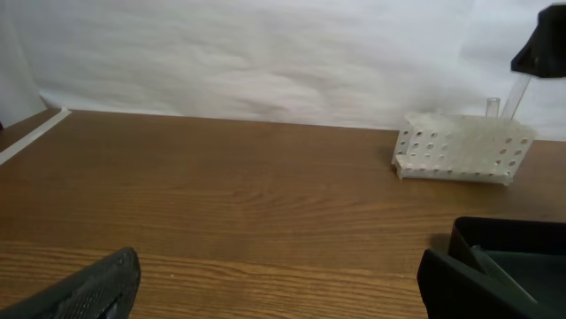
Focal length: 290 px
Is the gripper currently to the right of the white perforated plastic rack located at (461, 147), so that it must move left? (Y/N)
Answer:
N.
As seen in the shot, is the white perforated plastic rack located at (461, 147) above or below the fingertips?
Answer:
Above.
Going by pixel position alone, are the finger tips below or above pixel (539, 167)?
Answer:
Below.
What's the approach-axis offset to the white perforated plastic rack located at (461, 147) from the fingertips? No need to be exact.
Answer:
Roughly 35 centimetres.
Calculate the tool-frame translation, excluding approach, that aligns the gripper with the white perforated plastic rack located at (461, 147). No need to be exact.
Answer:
Right by 26 centimetres, down by 10 centimetres.
